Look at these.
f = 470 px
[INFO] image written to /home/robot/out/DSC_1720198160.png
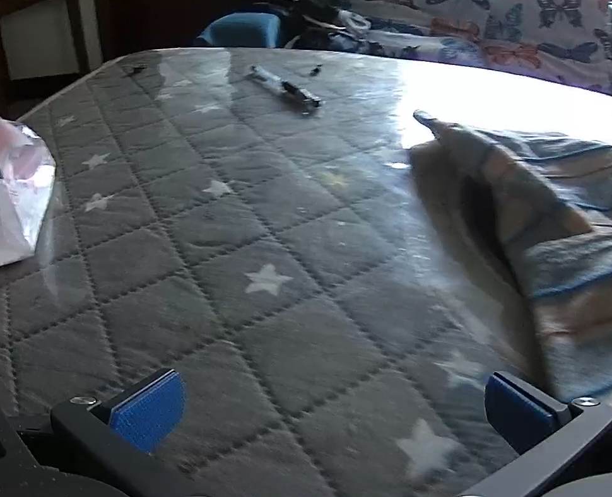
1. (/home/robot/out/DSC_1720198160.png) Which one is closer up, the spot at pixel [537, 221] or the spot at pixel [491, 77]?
the spot at pixel [537, 221]
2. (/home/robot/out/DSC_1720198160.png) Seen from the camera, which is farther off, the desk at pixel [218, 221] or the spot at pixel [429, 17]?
the spot at pixel [429, 17]
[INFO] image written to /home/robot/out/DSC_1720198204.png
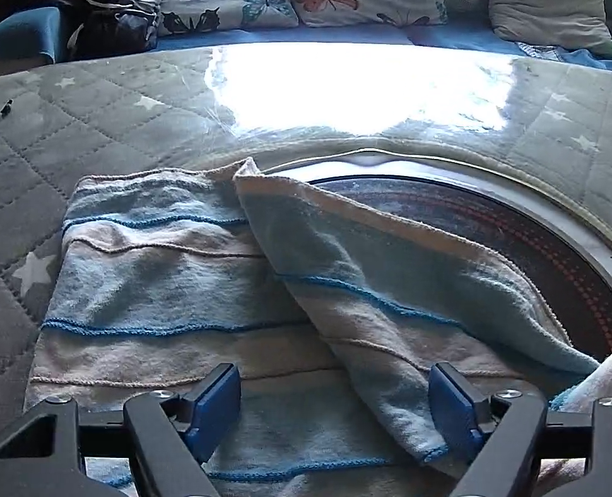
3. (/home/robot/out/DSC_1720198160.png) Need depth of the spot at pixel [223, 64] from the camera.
approximately 595 mm
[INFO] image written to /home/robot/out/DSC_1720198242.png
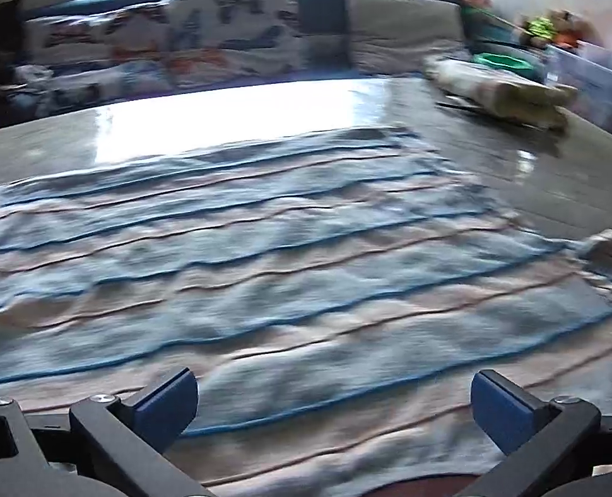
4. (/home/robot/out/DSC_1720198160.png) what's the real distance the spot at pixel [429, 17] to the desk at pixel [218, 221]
approximately 1538 mm
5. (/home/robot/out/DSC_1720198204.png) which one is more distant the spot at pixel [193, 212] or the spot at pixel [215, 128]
the spot at pixel [215, 128]
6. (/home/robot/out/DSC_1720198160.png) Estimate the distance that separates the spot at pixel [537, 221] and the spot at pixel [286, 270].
approximately 168 mm
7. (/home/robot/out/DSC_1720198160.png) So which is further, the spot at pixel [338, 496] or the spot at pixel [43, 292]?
the spot at pixel [43, 292]
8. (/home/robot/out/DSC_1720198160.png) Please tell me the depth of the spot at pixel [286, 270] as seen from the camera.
approximately 276 mm
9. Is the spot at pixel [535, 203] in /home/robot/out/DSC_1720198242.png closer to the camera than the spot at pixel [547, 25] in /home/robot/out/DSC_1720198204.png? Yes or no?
yes
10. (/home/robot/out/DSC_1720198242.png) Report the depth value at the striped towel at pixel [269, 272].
approximately 292 mm
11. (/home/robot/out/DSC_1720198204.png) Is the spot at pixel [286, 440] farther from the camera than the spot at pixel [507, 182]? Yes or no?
no
